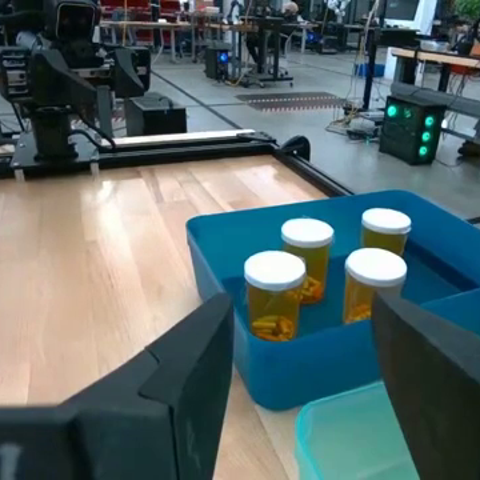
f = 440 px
Sideways distance, fingertips to the blue tray at [334, 358] (millimetres)?
right by 31 mm
Distance from the jaw tips to the blue tray at [334, 358] along the approach axis (millimetres)?
approximately 140 mm
I need to know whether the small bottle at [307, 234] is less than 200 mm from the hand's fingertips. Answer yes or no.
no
